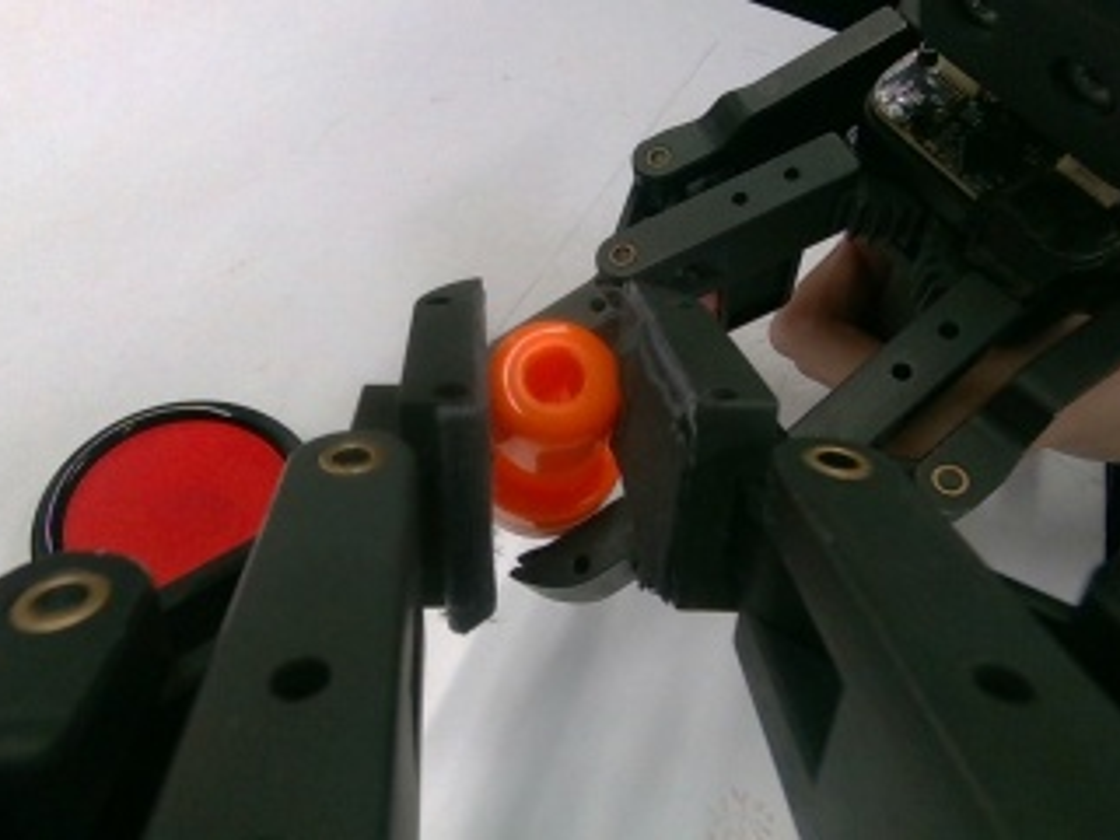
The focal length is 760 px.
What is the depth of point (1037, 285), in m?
0.12
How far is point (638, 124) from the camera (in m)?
0.34
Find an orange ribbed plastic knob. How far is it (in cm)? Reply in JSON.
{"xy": [554, 369], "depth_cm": 10.7}
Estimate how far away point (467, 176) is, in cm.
29.8
